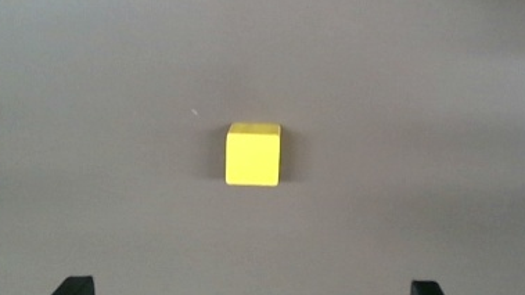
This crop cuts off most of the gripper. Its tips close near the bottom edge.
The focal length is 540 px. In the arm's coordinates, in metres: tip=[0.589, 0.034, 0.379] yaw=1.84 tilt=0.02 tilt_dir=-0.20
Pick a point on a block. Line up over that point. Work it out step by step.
Block: pixel (254, 141)
Spot straight below the gripper: (281, 108)
Gap right in the image ~ -0.024 m
Gap up in the image ~ -0.024 m
Image right, in the arm's axes = (cos(yaw), sin(yaw)) = (cos(1.84), sin(1.84)) = (-0.266, 0.964)
Image up, in the arm's axes = (-sin(yaw), cos(yaw)) = (-0.964, -0.266)
Move = gap right * image right + gap up * image up = -0.024 * (-0.266, 0.964) + (-0.024) * (-0.964, -0.266) = (0.030, -0.017) m
New position = tip + move = (0.589, 0.034) + (0.030, -0.017) = (0.619, 0.017) m
Distance to move = sqrt(0.030**2 + (-0.017)**2) = 0.034 m
Already lined up (within 0.02 m)? 0.034 >= 0.02, so no
